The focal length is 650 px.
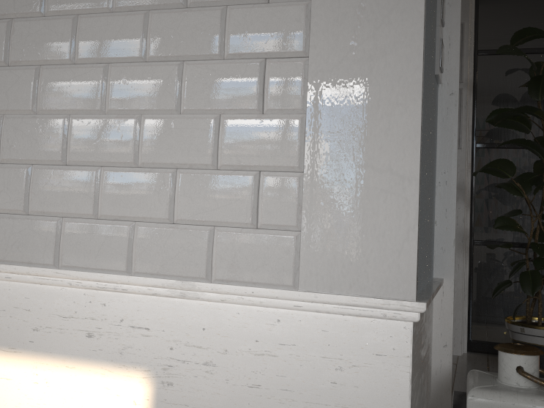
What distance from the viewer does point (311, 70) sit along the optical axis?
1.32m

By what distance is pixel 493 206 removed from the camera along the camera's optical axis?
12.7ft

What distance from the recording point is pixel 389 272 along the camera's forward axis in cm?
126

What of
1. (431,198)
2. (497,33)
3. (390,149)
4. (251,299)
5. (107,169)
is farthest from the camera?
(497,33)

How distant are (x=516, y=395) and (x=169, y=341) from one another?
75 centimetres

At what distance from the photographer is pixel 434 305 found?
1800 mm

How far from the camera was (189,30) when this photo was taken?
1405 millimetres

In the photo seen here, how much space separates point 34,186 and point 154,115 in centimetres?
34

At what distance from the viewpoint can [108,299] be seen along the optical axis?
147 cm

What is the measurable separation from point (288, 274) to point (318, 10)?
1.79 feet

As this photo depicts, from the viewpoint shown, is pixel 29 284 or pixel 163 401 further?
pixel 29 284

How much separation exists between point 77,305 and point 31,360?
18cm

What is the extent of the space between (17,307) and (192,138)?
23.6 inches

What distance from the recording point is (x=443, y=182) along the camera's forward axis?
180 cm

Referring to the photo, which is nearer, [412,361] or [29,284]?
[412,361]

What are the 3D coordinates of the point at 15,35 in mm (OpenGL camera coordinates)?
(-627, 411, -1549)

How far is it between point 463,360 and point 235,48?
2808mm

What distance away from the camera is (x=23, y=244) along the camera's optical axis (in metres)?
1.52

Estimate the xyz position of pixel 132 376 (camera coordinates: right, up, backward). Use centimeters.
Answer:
(-31, -38, -145)

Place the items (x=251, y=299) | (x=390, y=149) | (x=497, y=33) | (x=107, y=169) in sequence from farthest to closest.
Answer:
(x=497, y=33)
(x=107, y=169)
(x=251, y=299)
(x=390, y=149)

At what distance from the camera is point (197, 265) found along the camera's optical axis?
54.4 inches

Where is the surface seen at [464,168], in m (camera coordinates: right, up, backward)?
(1.12, 0.21, -3.78)

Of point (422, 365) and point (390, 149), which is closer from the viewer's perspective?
point (390, 149)
